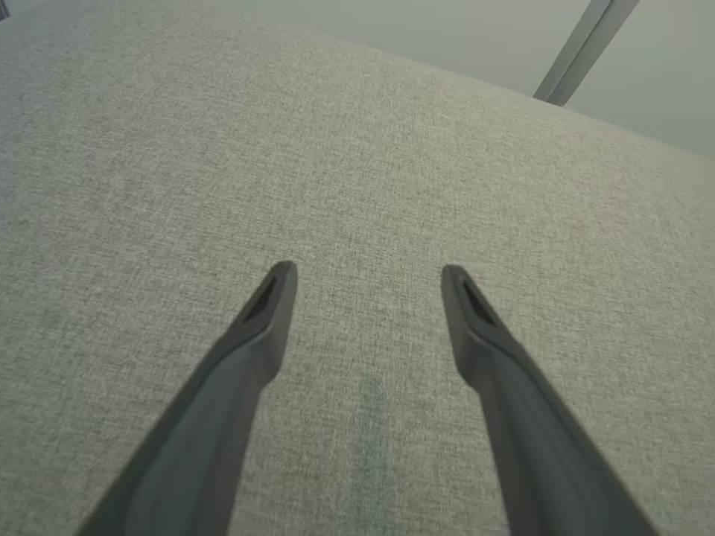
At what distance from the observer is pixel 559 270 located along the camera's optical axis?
0.193m

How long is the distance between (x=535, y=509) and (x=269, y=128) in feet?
0.682

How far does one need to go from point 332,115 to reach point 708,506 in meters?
0.267

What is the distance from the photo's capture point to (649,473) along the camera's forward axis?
0.145 m

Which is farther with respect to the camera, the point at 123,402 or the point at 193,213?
the point at 193,213

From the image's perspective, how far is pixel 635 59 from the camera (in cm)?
56.2

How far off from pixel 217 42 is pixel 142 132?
0.385 feet

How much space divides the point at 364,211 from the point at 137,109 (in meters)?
0.138

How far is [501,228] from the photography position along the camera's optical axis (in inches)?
7.94

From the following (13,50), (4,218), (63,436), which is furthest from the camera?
(13,50)

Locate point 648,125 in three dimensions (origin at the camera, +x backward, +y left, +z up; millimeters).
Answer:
(-638, -528, 259)

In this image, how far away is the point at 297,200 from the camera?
0.596ft

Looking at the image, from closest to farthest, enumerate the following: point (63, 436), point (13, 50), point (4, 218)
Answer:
point (63, 436) < point (4, 218) < point (13, 50)

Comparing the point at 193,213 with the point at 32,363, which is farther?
the point at 193,213

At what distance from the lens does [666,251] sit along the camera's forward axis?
8.86 inches

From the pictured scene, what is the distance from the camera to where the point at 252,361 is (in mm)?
81

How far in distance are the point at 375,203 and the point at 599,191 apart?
0.168m

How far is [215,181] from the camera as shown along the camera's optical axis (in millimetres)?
178

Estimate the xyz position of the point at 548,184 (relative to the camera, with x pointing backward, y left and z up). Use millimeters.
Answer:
(-237, -125, 54)

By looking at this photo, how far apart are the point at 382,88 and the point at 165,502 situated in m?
0.276

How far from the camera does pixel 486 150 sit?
24.4 cm

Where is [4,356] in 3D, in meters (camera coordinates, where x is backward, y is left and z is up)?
(-0.119, 0.119, -0.030)
